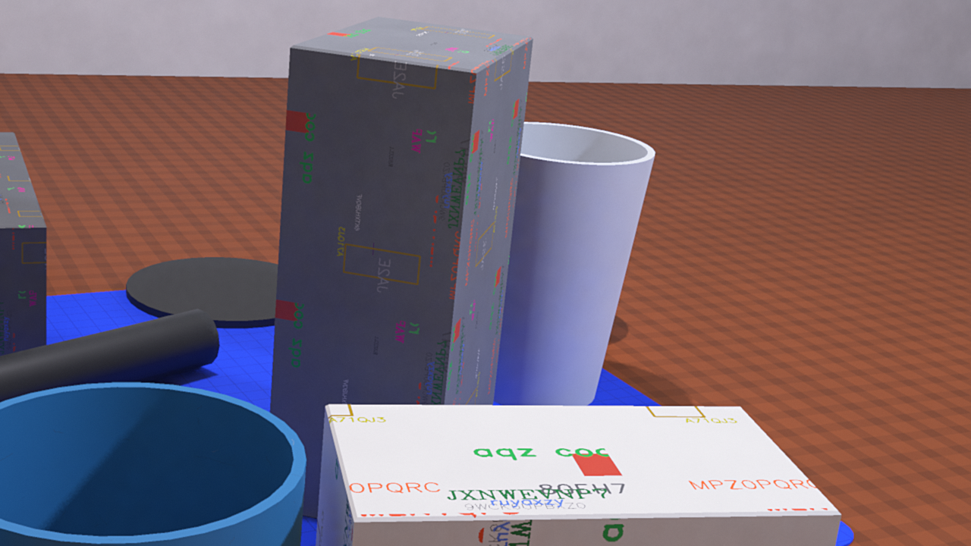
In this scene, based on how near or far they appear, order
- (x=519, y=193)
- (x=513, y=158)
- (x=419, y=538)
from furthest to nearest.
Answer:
(x=519, y=193) > (x=513, y=158) > (x=419, y=538)

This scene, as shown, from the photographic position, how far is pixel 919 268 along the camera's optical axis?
86.0 cm

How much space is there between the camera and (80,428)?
35.8 centimetres

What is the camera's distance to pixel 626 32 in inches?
56.00

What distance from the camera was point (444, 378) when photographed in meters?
0.44

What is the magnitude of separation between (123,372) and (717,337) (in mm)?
305

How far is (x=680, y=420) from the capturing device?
378 millimetres

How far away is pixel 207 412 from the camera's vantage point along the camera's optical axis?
361mm

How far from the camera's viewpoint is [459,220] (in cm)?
42.7

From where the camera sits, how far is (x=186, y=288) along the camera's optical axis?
2.200 ft

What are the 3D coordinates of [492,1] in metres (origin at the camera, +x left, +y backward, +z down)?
(-0.007, -1.343, -0.269)

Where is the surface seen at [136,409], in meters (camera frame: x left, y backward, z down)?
(0.093, -0.362, 0.036)

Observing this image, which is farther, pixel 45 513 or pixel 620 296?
pixel 620 296

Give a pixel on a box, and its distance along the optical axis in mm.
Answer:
[394,221], 432 mm

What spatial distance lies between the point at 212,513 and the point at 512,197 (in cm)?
18.9

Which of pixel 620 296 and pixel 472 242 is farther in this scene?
pixel 620 296

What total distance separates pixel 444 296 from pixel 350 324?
1.34 inches

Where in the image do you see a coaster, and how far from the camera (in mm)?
[208, 290], 672 mm

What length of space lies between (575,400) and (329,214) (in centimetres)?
18.5
